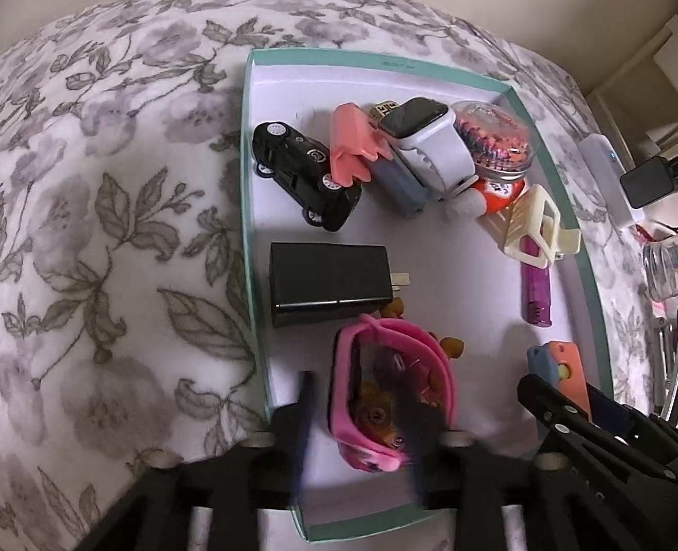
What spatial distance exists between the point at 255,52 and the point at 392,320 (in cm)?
19.9

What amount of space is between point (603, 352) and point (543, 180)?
0.481 ft

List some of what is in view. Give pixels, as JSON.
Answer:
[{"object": "pink band", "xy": [389, 391]}]

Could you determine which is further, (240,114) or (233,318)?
(240,114)

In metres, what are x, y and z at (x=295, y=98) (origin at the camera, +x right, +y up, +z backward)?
(-0.032, 0.129, -0.203)

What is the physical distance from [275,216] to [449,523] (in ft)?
0.694

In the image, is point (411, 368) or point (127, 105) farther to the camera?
point (127, 105)

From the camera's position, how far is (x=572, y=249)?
0.173 m

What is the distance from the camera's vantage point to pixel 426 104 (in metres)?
0.136

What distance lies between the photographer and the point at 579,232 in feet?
0.575

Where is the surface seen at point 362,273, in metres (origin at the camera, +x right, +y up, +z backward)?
(0.010, 0.001, -0.132)

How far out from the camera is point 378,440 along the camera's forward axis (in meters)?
0.117

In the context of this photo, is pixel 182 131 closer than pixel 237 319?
No

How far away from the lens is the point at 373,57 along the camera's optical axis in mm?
200

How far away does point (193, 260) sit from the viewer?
0.529ft

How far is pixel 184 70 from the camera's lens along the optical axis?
199 millimetres

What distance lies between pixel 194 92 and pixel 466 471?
0.269 metres

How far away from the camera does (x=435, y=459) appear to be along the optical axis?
0.069 metres
